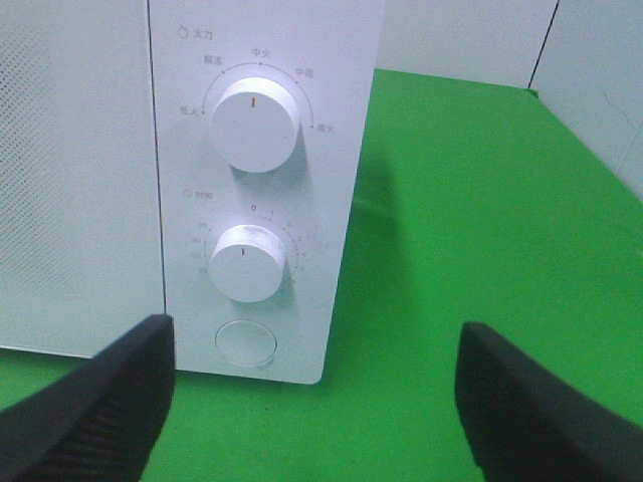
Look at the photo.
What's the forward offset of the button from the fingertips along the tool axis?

~14.2 cm

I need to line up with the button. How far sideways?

left 4.1 cm

